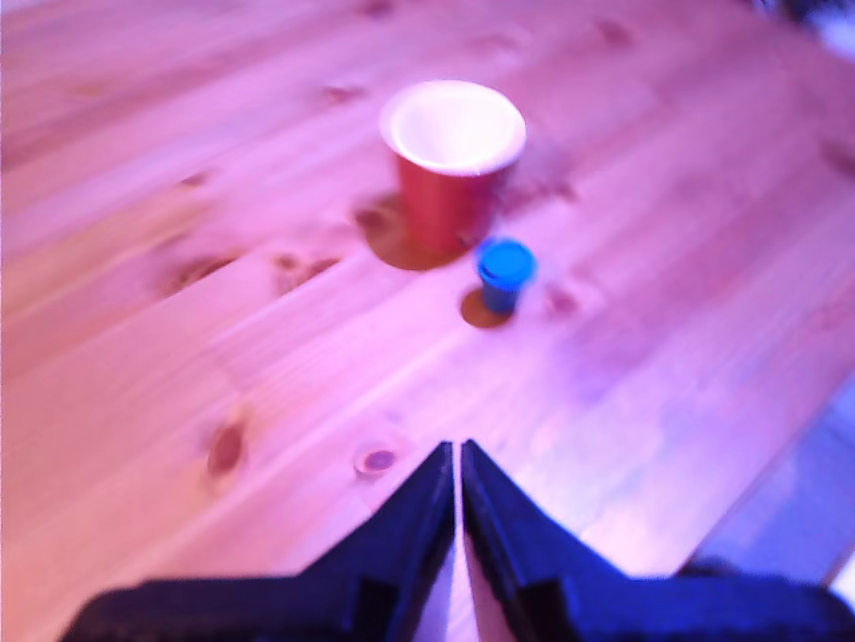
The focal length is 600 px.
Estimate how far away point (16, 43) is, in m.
0.549
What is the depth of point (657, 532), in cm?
31.7
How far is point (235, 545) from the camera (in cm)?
30.9
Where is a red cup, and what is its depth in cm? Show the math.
Position in the image: (456, 134)
Edges: (440, 81), (482, 239)
Apparent span = sqrt((482 - 440)^2 + (239 - 81)^2) = 163 px
Actual span ≈ 10.6 cm
Distance = focal length * actual span / apparent span = 600 * 10.6 / 163 = 39.0 cm
